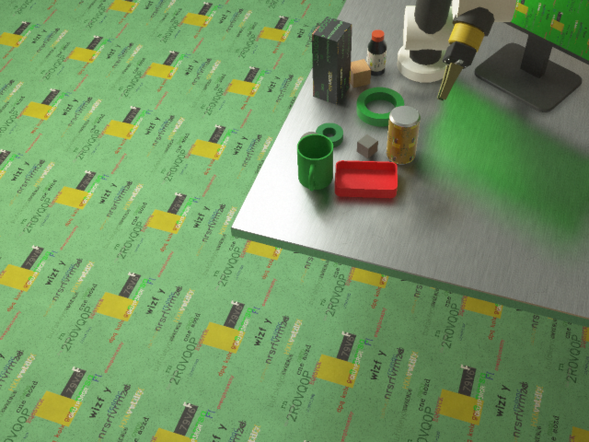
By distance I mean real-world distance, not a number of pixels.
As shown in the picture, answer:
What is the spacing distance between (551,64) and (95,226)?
148.0 cm

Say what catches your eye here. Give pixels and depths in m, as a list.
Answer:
- tray [365, 179]: 1.650 m

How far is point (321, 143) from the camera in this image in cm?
162.9

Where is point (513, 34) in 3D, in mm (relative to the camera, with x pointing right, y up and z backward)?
(571, 487, -1959)

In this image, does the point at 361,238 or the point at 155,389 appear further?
the point at 155,389

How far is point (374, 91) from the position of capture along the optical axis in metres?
1.800

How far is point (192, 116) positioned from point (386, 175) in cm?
129.7

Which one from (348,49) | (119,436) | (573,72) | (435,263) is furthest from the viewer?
(119,436)

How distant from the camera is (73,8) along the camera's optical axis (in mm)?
3237

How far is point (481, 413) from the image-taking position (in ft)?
6.568

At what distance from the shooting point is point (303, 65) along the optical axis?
115.84 inches

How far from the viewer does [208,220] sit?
2.459 metres

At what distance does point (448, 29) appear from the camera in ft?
5.746

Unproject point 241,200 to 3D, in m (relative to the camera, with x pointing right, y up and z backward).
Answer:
(-0.177, 0.069, -2.510)

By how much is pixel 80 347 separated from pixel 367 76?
1.127 m

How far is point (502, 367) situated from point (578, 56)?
874 millimetres

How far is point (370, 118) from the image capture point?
174.6 cm

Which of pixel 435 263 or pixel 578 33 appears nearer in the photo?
pixel 435 263
